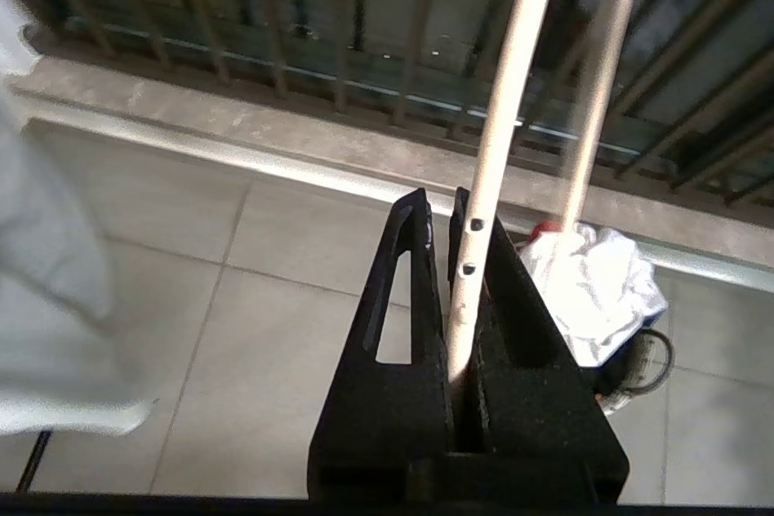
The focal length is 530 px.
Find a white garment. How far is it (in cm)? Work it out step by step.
Location: (600, 294)
Opposite edges: (571, 233), (627, 338)
Apparent span = √((627 − 571)² + (338 − 233)²) = 119 px
Real span ≈ 22.5 cm
Distance = focal length × real span / apparent span = 530 × 22.5 / 119 = 100.2 cm
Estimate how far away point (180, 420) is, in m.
1.262
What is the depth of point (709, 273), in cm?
136.9
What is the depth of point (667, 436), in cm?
133.1
